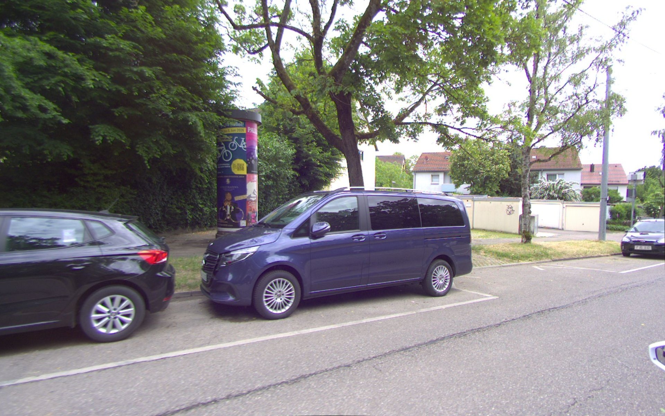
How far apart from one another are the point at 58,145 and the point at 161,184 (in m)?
4.16

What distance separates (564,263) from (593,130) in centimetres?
656

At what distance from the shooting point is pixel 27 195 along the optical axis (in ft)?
28.2

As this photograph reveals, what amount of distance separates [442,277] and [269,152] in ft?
39.6

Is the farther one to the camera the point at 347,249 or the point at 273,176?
the point at 273,176

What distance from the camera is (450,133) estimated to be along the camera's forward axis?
476 inches

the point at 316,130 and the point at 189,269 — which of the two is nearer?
the point at 189,269

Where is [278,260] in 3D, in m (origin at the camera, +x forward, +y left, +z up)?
(4.78, 0.79, -0.67)

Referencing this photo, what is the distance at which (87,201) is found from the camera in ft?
30.9

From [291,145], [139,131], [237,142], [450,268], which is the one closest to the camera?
[450,268]

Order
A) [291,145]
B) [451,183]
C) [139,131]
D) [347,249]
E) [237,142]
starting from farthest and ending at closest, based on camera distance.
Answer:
1. [451,183]
2. [291,145]
3. [237,142]
4. [139,131]
5. [347,249]

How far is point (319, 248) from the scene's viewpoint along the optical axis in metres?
5.15

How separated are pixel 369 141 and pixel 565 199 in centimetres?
2628

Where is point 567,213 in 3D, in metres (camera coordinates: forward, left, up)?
(30.16, -20.58, -0.28)

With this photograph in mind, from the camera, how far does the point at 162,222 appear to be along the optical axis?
12.8 meters

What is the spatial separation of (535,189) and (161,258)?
132ft

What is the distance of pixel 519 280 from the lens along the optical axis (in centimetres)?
803

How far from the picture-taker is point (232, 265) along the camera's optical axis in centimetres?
459

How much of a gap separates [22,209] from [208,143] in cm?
515

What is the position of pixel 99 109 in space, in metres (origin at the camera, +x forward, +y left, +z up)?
(9.58, 6.61, 2.72)

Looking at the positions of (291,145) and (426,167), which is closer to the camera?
(291,145)

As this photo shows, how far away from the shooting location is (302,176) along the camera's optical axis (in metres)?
20.6

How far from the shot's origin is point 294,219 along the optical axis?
505cm
